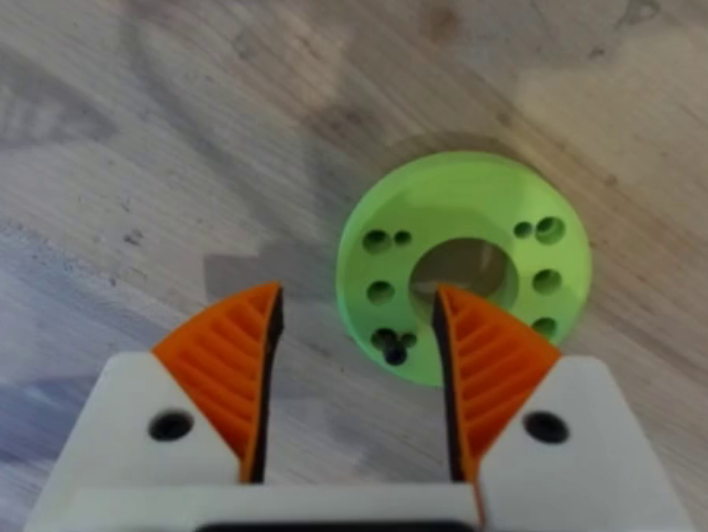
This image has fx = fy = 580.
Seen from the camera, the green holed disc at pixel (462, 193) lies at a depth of 18.7 cm.
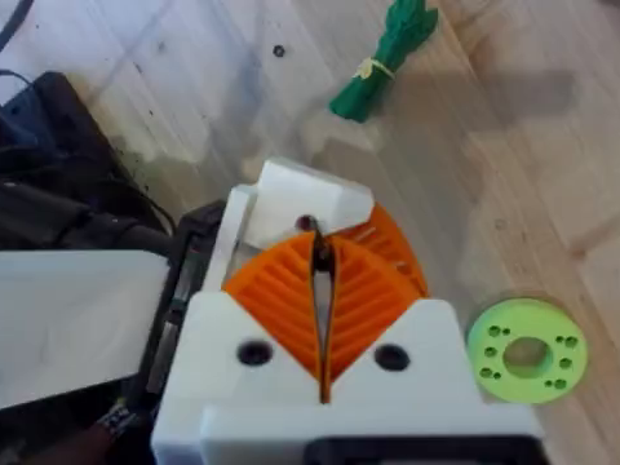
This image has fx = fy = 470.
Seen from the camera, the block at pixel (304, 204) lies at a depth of 21.3 cm.
